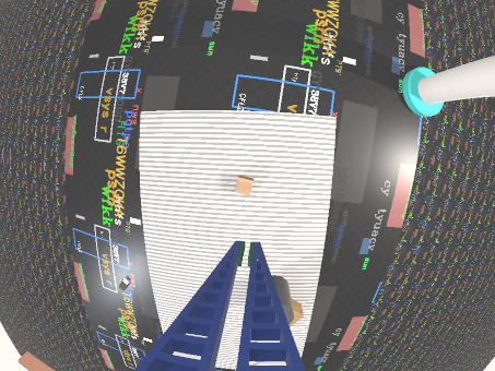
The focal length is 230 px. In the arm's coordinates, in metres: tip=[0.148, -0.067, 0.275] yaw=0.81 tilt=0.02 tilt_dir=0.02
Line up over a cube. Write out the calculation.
Cube: pixel (244, 184)
Going straight down, the gripper lands at: (257, 182)
Error right in the picture ≈ -0.020 m
Error up in the picture ≈ 0.000 m
Picture right, in the arm's axes = (cos(yaw), sin(yaw)) = (cos(0.81), sin(0.81)) = (0.689, 0.724)
Picture up, in the arm's axes = (-sin(yaw), cos(yaw)) = (-0.724, 0.689)
Move = error right · picture right + error up · picture up = -0.020 · (0.689, 0.724) + 0.000 · (-0.724, 0.689) = (-0.014, -0.014) m
Goal = tip + move = (0.148, -0.067) + (-0.014, -0.014) = (0.134, -0.081) m
Length of the move = √((-0.014)² + (-0.014)²) = 0.01980 m
Lined up to begin with (within 0.02 m)? 0.01980 < 0.02, so yes
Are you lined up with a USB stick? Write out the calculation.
USB stick: pixel (124, 284)
Going straight down, the gripper lands at: (257, 182)
Error right in the picture ≈ -0.276 m
Error up in the picture ≈ -0.227 m
Picture right, in the arm's axes = (cos(yaw), sin(yaw)) = (cos(0.81), sin(0.81)) = (0.689, 0.724)
Picture up, in the arm's axes = (-sin(yaw), cos(yaw)) = (-0.724, 0.689)
Move = error right · picture right + error up · picture up = -0.276 · (0.689, 0.724) + (-0.227) · (-0.724, 0.689) = (-0.026, -0.356) m
Goal = tip + move = (0.148, -0.067) + (-0.026, -0.356) = (0.122, -0.423) m
Length of the move = √((-0.026)² + (-0.356)²) = 0.357 m
Lined up (within 0.02 m)? 0.357 ≥ 0.02, so no
